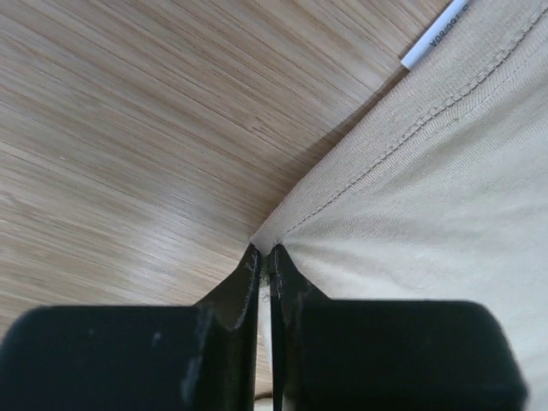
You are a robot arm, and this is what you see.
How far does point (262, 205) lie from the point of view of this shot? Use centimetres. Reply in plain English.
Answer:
The range from the camera to point (262, 205) is 13.5 cm.
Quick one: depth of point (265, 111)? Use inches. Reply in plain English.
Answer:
Point (265, 111) has a depth from the camera of 4.3 in.
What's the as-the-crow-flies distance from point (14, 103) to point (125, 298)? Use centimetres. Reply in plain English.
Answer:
Going straight from point (14, 103) to point (125, 298) covers 10.6 cm.
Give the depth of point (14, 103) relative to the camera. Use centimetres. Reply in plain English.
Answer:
Looking through the camera, point (14, 103) is about 10.5 cm away.
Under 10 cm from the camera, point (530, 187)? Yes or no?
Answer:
no
